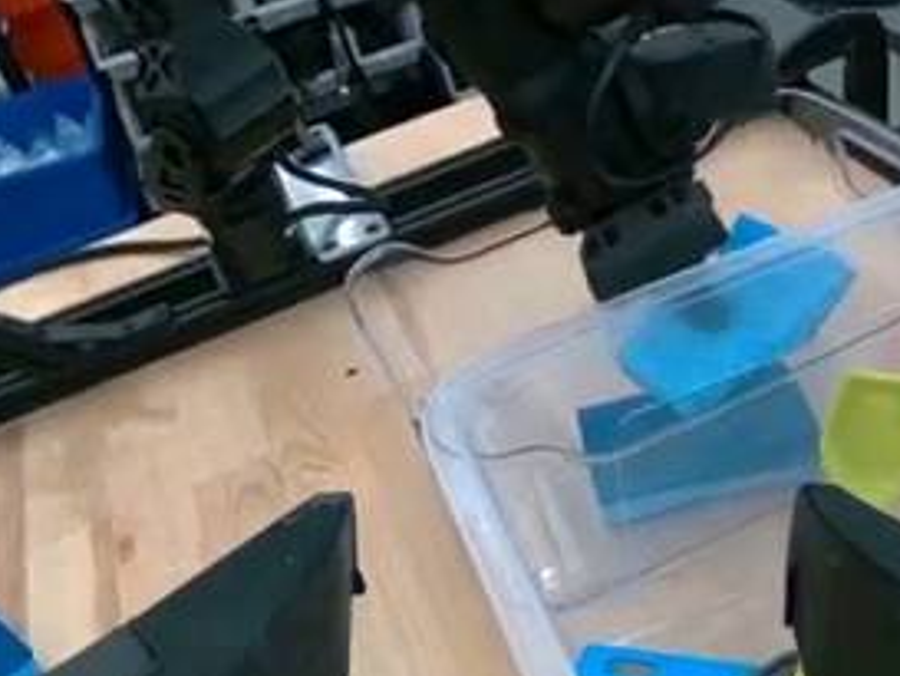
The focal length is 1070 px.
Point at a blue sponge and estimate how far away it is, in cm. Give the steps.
Location: (700, 344)
Endpoints: (643, 391), (827, 251)
Span in pixels = sqrt((827 - 643)^2 + (391 - 251)^2) = 231 px
Real span ≈ 8.3 cm
Depth = focal length * real span / span in pixels = 1070 * 8.3 / 231 = 38.4 cm
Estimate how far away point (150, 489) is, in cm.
58.7
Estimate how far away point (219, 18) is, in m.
0.591
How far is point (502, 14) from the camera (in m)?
0.419
